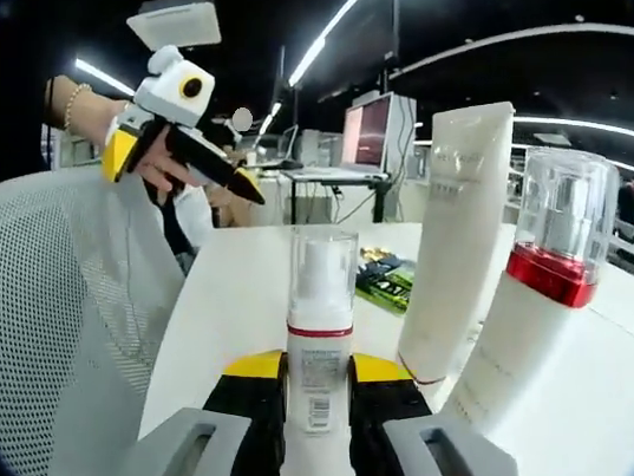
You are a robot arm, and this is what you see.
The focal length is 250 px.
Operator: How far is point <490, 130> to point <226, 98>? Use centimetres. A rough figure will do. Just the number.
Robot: 555
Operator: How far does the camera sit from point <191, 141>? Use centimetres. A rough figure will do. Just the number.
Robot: 22
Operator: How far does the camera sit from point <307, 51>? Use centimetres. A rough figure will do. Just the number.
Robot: 276
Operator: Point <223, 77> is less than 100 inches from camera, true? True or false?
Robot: False.
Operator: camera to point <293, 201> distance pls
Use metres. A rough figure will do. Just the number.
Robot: 1.68
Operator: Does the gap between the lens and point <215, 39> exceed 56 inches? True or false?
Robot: True.
